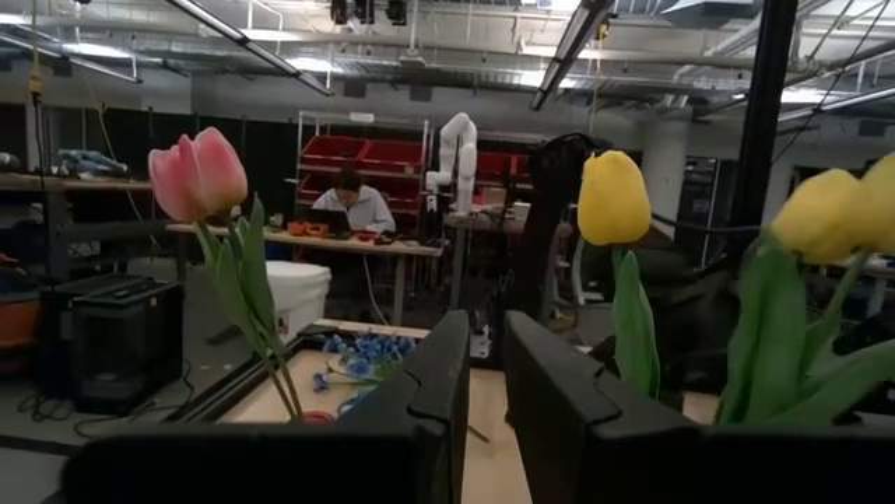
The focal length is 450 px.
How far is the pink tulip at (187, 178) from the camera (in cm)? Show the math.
Actual span ~ 5.2 cm
Edges: (154, 189), (239, 162)
Apparent span = sqrt((239 - 154)**2 + (189 - 162)**2) = 89 px
Depth = focal length * actual span / apparent span = 450 * 5.2 / 89 = 26.3 cm
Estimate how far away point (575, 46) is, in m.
3.279
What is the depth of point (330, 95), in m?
4.761
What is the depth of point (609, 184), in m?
0.214
